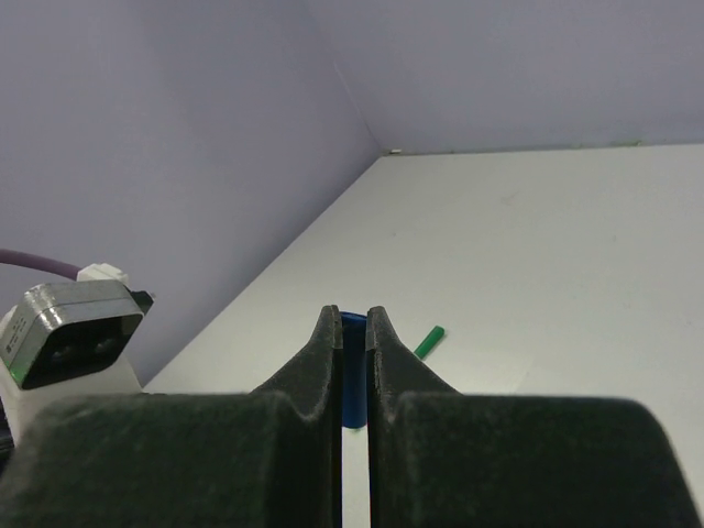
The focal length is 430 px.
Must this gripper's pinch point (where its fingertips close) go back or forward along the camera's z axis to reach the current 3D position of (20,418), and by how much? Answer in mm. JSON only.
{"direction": "forward", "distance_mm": 24}

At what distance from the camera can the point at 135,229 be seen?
0.691 metres

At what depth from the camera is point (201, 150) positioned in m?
0.733

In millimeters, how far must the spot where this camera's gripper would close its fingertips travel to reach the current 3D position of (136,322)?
112

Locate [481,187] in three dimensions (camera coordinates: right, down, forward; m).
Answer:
(0.186, -0.125, 0.657)

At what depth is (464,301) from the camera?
495 mm

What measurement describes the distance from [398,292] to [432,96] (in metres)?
0.399

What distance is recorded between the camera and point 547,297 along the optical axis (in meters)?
0.442

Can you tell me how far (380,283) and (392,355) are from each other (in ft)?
1.650

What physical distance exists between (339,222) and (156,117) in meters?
0.347

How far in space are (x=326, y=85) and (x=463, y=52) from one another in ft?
0.980

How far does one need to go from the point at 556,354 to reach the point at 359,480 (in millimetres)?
213

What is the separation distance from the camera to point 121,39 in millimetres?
633

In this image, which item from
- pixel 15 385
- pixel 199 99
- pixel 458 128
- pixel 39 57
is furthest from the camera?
pixel 458 128

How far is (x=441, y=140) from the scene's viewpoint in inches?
32.49

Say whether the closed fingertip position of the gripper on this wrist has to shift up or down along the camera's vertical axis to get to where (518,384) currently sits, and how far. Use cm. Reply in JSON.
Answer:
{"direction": "down", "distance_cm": 8.7}

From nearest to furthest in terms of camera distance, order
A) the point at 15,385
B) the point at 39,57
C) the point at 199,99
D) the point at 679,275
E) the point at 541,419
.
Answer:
the point at 541,419 < the point at 15,385 < the point at 679,275 < the point at 39,57 < the point at 199,99

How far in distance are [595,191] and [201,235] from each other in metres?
0.614

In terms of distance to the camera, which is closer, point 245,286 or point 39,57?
point 39,57

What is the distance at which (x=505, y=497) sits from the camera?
1.19 inches

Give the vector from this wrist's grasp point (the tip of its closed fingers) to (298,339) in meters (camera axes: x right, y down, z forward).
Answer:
(-0.082, 0.080, 0.446)

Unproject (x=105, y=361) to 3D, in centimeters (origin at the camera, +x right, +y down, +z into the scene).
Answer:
(-12.0, 4.3, 20.2)

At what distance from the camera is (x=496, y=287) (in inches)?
19.21

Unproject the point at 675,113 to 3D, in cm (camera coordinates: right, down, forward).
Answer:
(39.1, -19.2, 52.6)

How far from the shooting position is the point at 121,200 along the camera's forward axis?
2.203ft

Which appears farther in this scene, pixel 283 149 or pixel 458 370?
pixel 283 149

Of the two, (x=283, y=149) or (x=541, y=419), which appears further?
(x=283, y=149)
